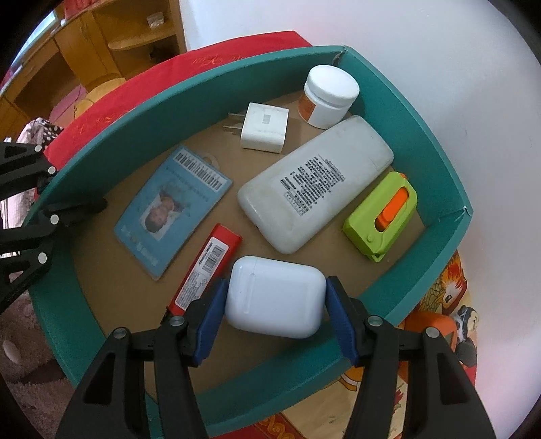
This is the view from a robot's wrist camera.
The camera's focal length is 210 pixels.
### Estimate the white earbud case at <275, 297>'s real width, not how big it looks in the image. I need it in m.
Somewhere near 0.052 m.

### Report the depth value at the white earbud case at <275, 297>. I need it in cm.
It's roughly 10.2 cm from the lens.

